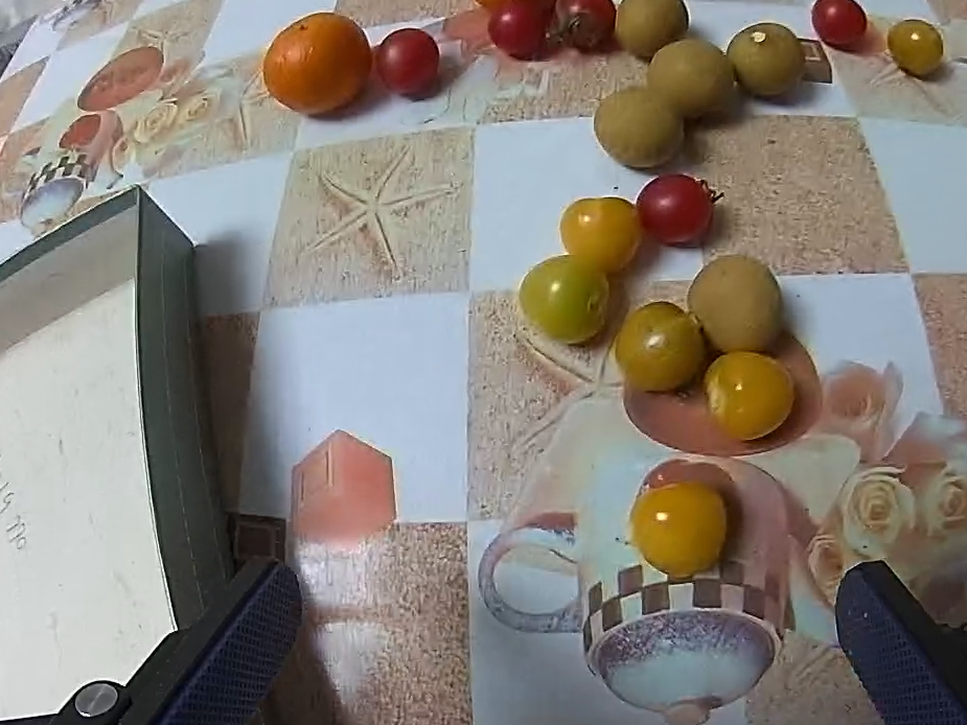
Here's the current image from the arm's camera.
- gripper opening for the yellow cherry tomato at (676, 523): 2.2 cm
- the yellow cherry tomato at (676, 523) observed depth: 14.1 cm
